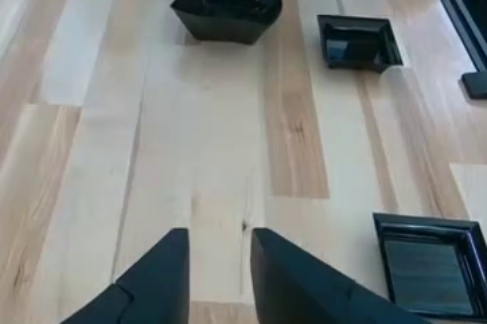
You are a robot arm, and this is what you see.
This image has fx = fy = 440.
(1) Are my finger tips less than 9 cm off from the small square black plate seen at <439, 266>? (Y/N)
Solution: N
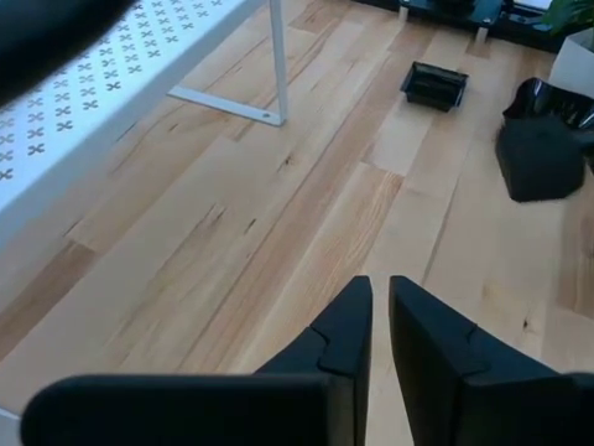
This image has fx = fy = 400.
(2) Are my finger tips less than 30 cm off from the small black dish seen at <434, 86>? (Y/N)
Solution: N
